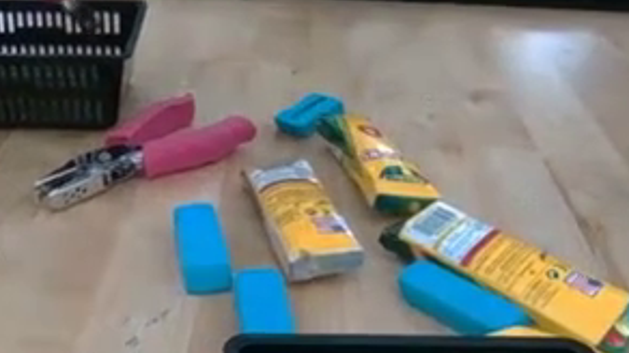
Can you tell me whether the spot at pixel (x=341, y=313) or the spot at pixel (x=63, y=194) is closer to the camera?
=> the spot at pixel (x=341, y=313)
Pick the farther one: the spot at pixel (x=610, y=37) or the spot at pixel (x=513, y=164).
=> the spot at pixel (x=610, y=37)
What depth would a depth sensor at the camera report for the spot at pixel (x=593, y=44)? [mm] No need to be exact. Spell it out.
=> six hundred sixty-seven millimetres
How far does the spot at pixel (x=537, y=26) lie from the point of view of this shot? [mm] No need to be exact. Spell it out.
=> seven hundred two millimetres
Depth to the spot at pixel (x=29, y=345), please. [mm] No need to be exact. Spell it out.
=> two hundred seventy-six millimetres
